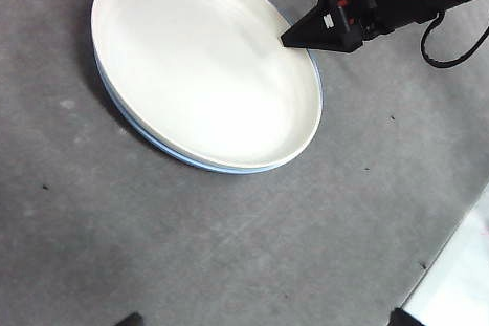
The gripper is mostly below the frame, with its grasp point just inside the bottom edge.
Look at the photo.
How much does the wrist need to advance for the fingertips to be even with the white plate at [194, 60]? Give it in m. 0.334 meters.
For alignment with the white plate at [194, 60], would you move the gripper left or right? Left.
